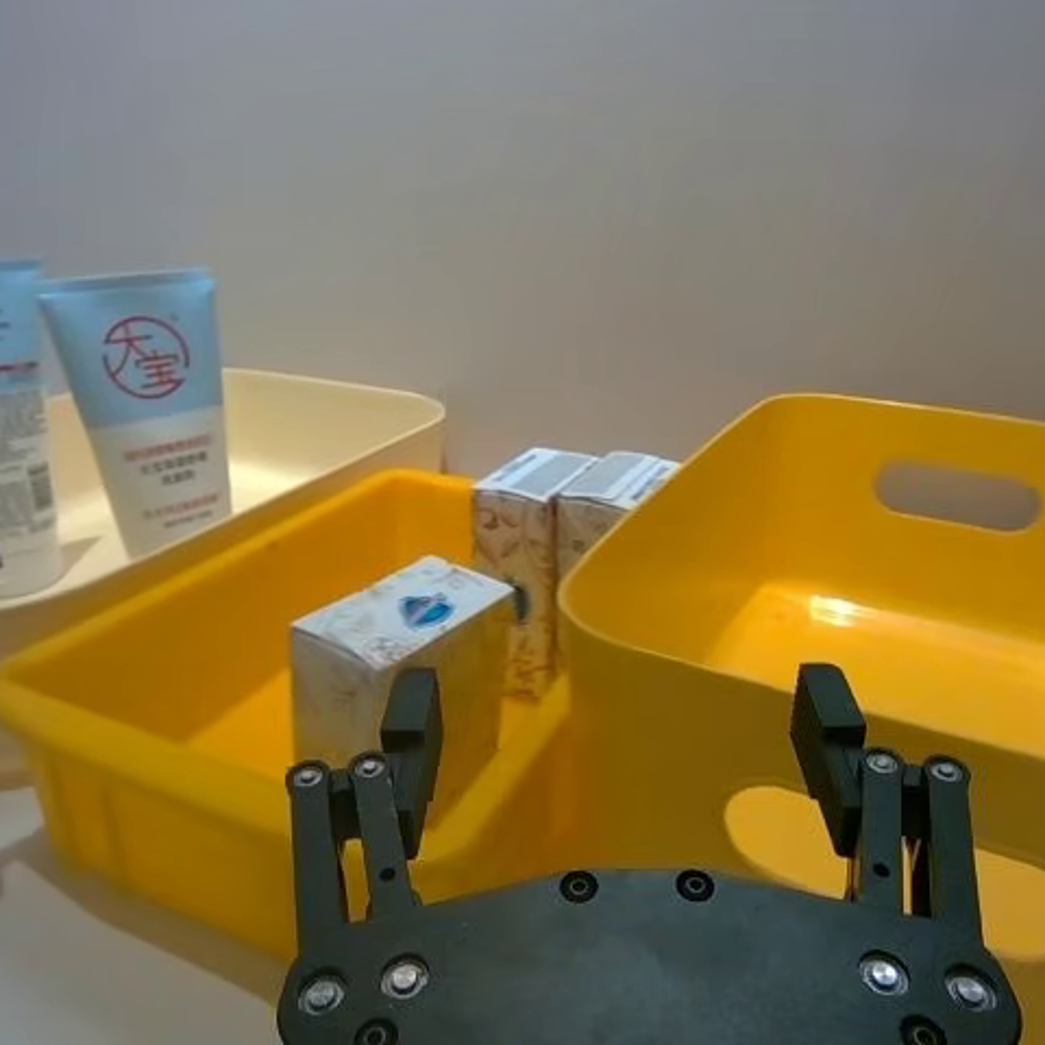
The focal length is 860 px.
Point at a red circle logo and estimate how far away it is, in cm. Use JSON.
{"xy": [144, 358], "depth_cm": 39.6}
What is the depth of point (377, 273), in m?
0.567
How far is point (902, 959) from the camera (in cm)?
10.3
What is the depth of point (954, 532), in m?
0.443
